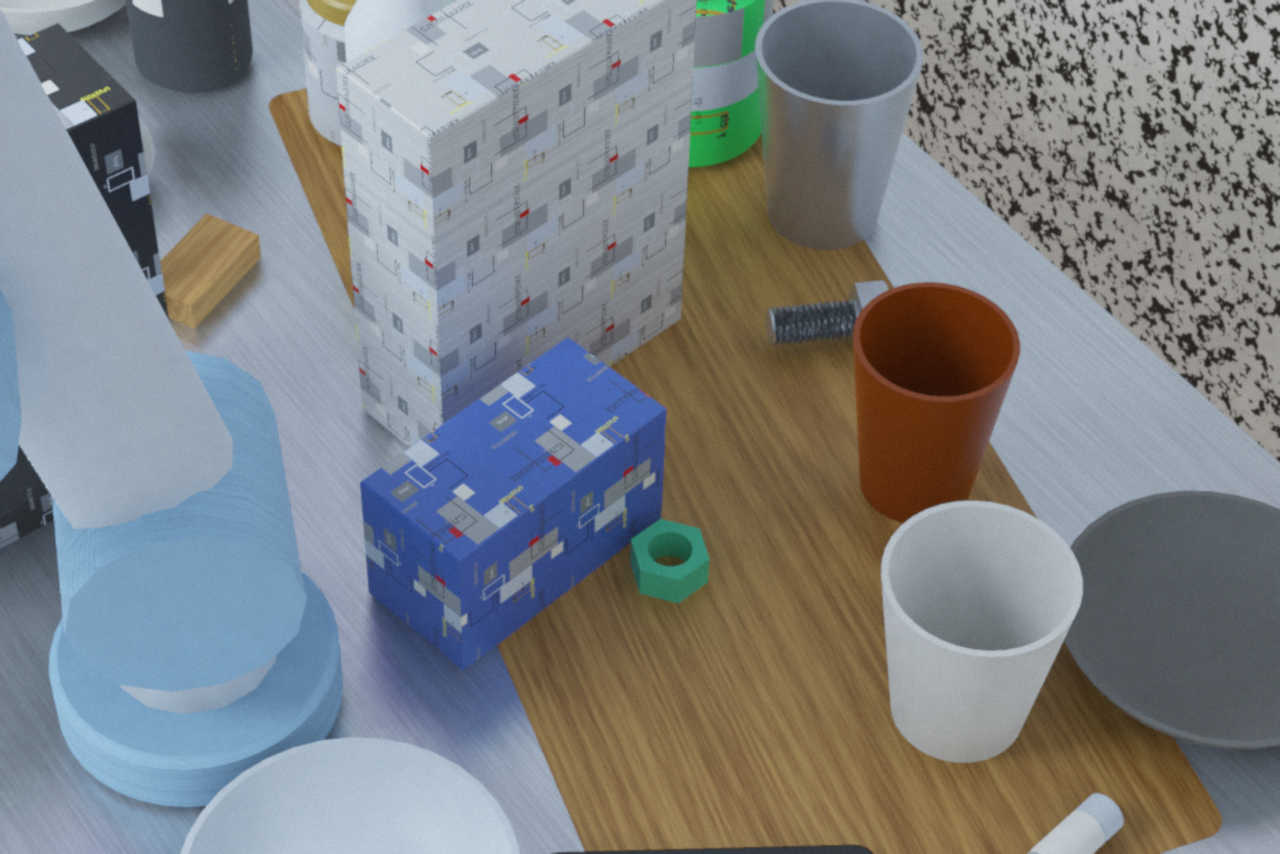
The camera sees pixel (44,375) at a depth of 1.0 m.
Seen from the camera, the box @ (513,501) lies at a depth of 1.1 m.
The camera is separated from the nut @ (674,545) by 1.2 m.
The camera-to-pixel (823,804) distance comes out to 1.1 m.
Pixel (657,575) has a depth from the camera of 1.2 m.
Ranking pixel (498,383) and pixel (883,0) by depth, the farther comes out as pixel (883,0).
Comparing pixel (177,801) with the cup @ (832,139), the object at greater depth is the cup @ (832,139).
